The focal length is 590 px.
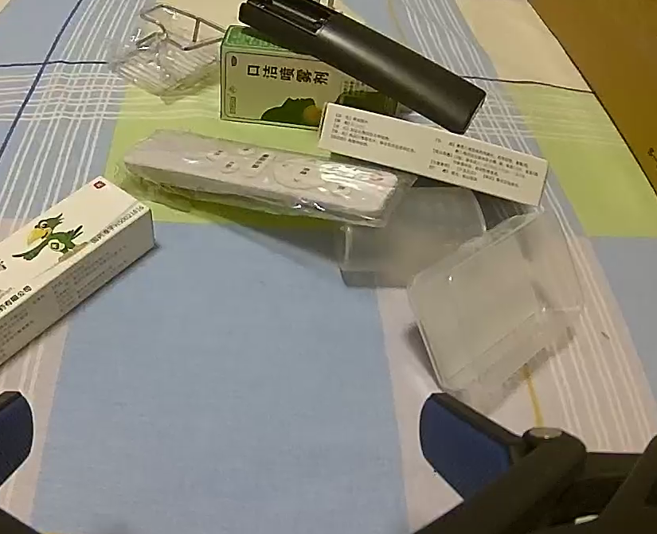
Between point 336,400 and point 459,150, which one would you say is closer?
point 336,400

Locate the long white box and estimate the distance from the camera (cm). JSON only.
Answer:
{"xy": [433, 152], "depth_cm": 29.4}

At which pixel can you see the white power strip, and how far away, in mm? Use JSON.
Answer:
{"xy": [266, 176], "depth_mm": 291}

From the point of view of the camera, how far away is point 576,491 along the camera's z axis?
0.088m

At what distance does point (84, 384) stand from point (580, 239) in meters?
0.289

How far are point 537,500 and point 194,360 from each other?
0.652ft

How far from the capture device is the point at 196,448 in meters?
0.228

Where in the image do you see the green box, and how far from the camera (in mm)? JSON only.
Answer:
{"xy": [282, 88], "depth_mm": 354}

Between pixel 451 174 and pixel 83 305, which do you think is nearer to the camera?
pixel 83 305

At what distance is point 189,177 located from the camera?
0.297 metres

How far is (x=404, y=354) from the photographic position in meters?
0.273

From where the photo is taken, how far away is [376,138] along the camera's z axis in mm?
296

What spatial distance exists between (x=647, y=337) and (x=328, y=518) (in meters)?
0.205

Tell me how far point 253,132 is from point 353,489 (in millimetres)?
231

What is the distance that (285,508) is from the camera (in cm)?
21.8

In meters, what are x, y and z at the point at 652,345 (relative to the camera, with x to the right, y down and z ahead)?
(0.184, 0.044, 0.297)

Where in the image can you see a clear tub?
[409,239]

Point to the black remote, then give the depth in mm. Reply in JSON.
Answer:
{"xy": [361, 60], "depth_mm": 325}

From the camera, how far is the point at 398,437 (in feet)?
0.804

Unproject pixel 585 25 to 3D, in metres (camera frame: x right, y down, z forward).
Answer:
(0.239, -0.210, 0.468)

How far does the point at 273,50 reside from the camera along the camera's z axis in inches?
13.18

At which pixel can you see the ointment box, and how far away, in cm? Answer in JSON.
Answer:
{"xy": [31, 287], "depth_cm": 23.4}
